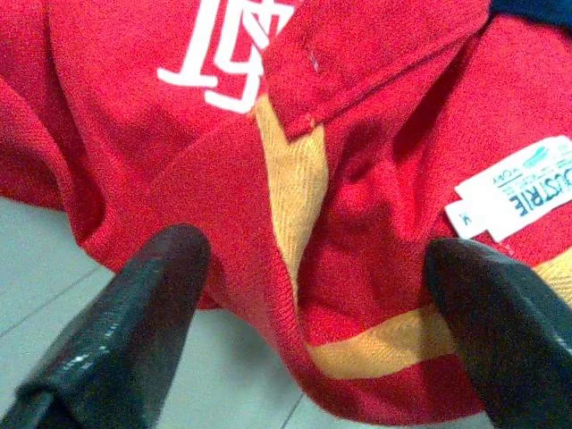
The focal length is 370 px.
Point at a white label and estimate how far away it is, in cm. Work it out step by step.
Position in the image: (523, 183)
Endpoints: (499, 161), (534, 221)
Size in the image = √((534 - 499)² + (221 - 161)²) = 69 px
Physical size ≈ 2.0 cm
Depth = focal length × physical size / size in the image = 370 × 2.0 / 69 = 10.7 cm
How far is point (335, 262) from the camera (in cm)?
11.3
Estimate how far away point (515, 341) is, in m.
0.066
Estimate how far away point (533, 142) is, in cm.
10.9
